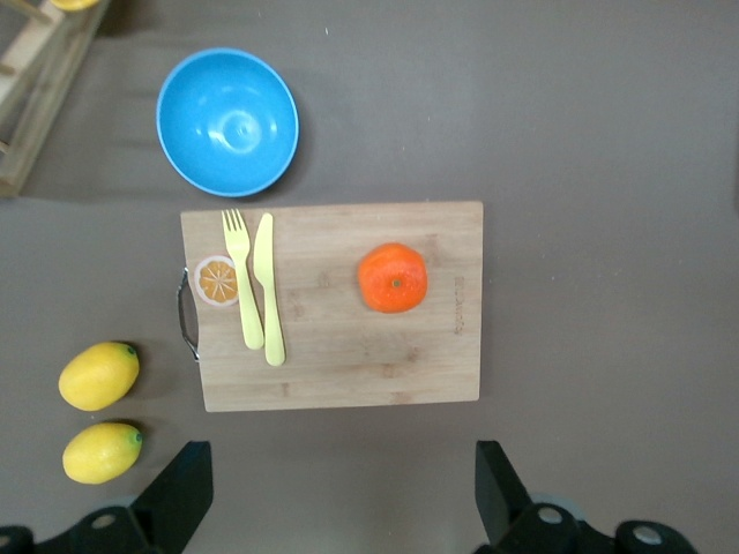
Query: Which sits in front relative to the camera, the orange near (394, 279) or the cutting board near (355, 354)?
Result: The orange, I think.
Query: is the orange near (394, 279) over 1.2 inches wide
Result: Yes
